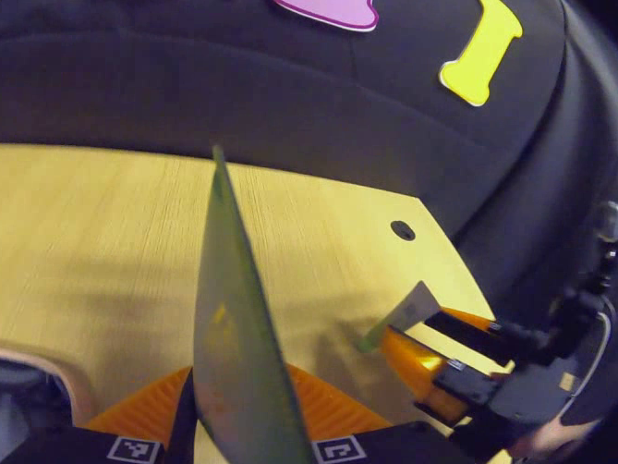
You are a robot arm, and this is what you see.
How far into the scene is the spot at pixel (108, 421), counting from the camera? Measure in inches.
2.6
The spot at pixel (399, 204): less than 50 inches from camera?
yes
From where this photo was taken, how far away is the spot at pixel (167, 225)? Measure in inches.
14.1
